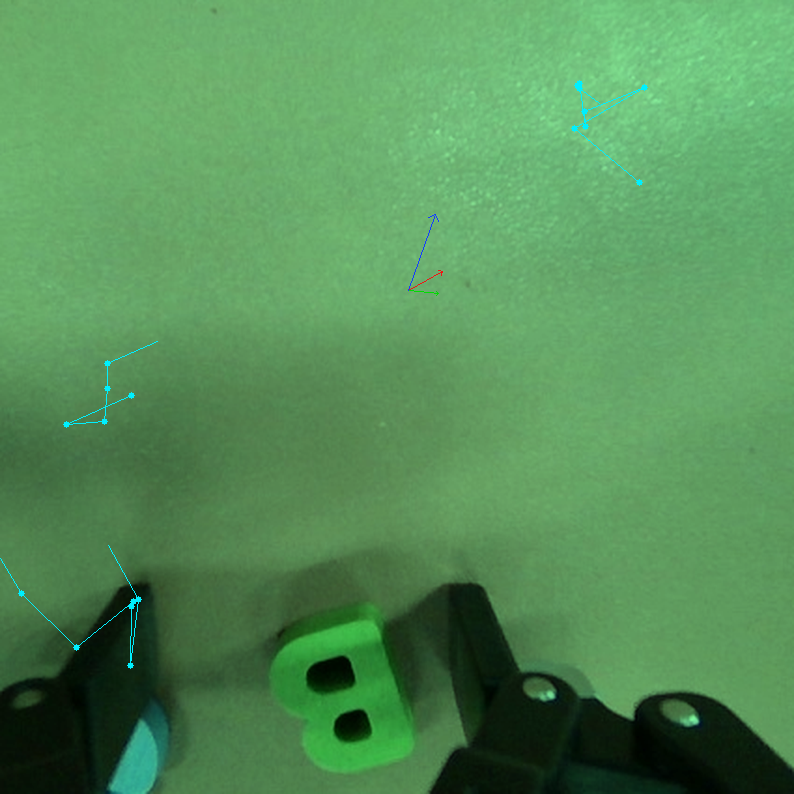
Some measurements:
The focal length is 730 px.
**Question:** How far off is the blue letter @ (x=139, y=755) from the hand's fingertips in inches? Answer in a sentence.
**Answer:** Distance from the claw tips to the blue letter @ (x=139, y=755) is estimated at 1.7 in.

